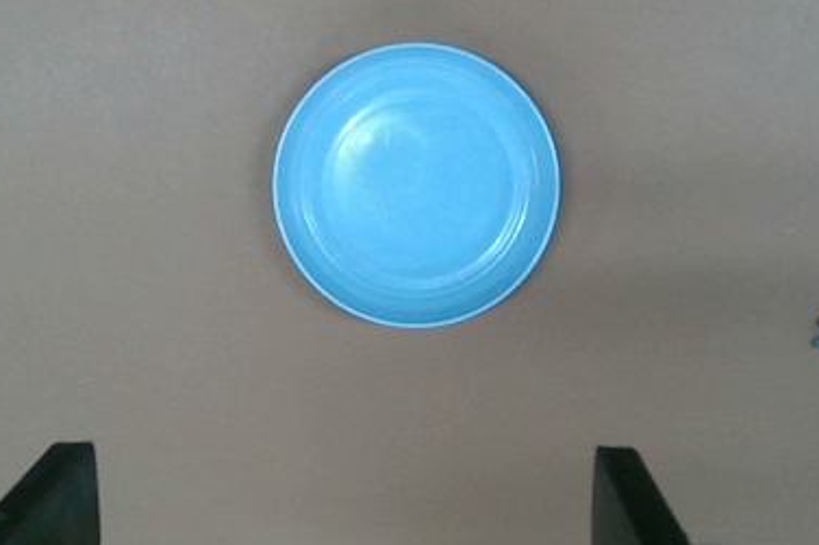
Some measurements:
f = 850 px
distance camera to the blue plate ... 0.607 metres
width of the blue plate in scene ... 0.199 metres
